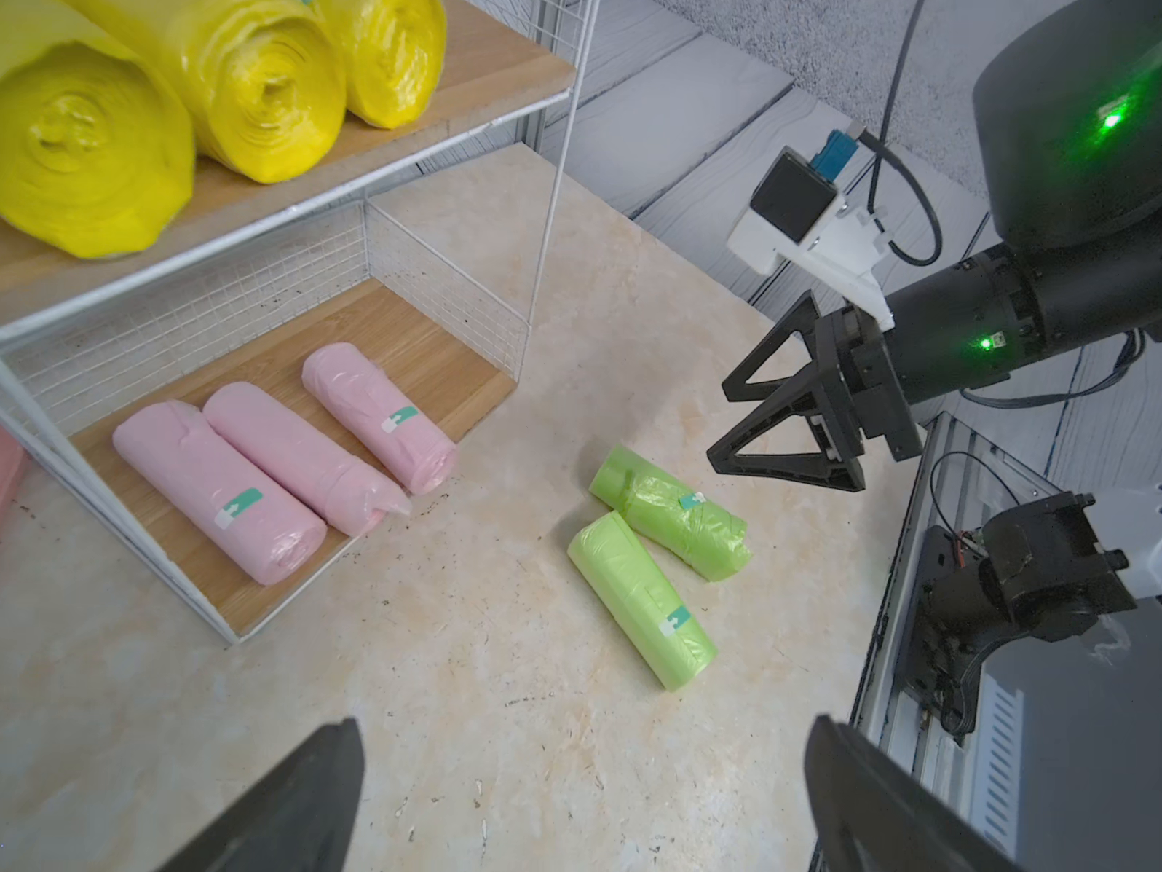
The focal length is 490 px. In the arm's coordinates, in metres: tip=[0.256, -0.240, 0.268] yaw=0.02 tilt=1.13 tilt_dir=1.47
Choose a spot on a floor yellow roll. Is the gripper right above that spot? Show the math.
Floor yellow roll: pixel (390, 32)
Spot straight below the gripper: (463, 816)
Offset right in the image ≈ -0.077 m
Offset up in the image ≈ 0.212 m
Image right, in the arm's axes = (cos(yaw), sin(yaw)) = (cos(0.02), sin(0.02)) = (1.000, 0.020)
Image up, in the arm's axes = (-sin(yaw), cos(yaw)) = (-0.020, 1.000)
Move = offset right × image right + offset up × image up = -0.077 × (1.000, 0.020) + 0.212 × (-0.020, 1.000) = (-0.081, 0.210) m
New position = tip + move = (0.256, -0.240) + (-0.081, 0.210) = (0.175, -0.030) m
Length of the move = √((-0.081)² + 0.210²) = 0.225 m
Lined up (within 0.02 m)? 0.225 ≥ 0.02, so no
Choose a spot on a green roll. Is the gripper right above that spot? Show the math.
Green roll: pixel (609, 554)
Spot straight below the gripper: (463, 816)
Offset right in the image ≈ 0.086 m
Offset up in the image ≈ 0.150 m
Image right, in the arm's axes = (cos(yaw), sin(yaw)) = (cos(0.02), sin(0.02)) = (1.000, 0.020)
Image up, in the arm's axes = (-sin(yaw), cos(yaw)) = (-0.020, 1.000)
Move = offset right × image right + offset up × image up = 0.086 × (1.000, 0.020) + 0.150 × (-0.020, 1.000) = (0.083, 0.152) m
New position = tip + move = (0.256, -0.240) + (0.083, 0.152) = (0.339, -0.088) m
Length of the move = √(0.083² + 0.152²) = 0.173 m
Lined up (within 0.02 m)? 0.173 ≥ 0.02, so no
